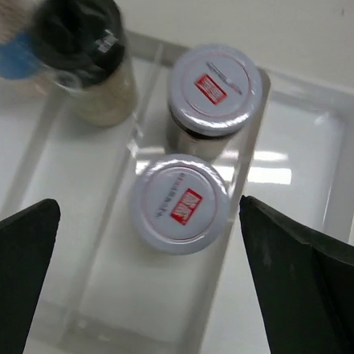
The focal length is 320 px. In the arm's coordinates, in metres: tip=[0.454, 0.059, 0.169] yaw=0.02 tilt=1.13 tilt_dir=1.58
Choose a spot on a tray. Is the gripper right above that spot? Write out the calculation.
Tray: at (350, 153)
Spot straight below the gripper: (151, 213)
Gap right in the image ≈ 0.179 m
Gap up in the image ≈ 0.059 m
Image right, in the arm's axes = (cos(yaw), sin(yaw)) = (cos(0.02), sin(0.02)) = (1.000, 0.020)
Image up, in the arm's axes = (-sin(yaw), cos(yaw)) = (-0.020, 1.000)
Move = gap right × image right + gap up × image up = 0.179 × (1.000, 0.020) + 0.059 × (-0.020, 1.000) = (0.178, 0.063) m
New position = tip + move = (0.454, 0.059) + (0.178, 0.063) = (0.632, 0.122) m
Length of the move = √(0.178² + 0.063²) = 0.189 m
Lined up (within 0.02 m)? 0.189 ≥ 0.02, so no
